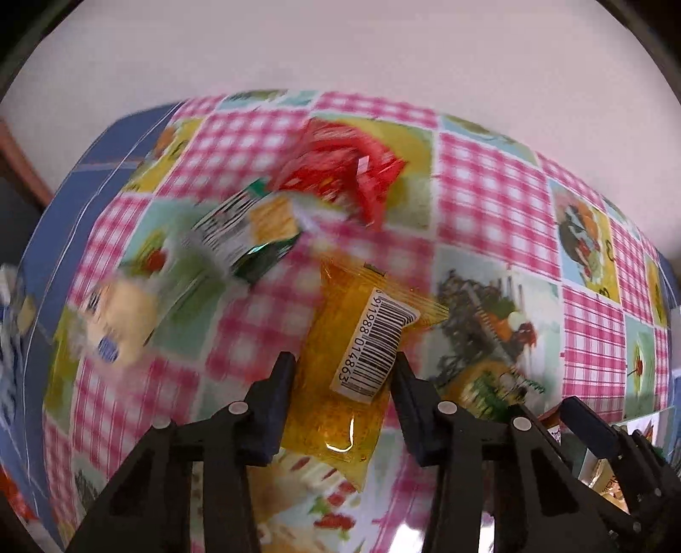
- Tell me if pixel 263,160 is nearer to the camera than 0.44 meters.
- Yes.
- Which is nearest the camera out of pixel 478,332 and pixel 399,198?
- Pixel 478,332.
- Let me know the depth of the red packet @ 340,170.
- 0.144 meters.
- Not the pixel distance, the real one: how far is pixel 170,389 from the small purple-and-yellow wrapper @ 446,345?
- Not visible.
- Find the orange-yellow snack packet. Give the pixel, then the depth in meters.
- 340,361, 0.099 meters
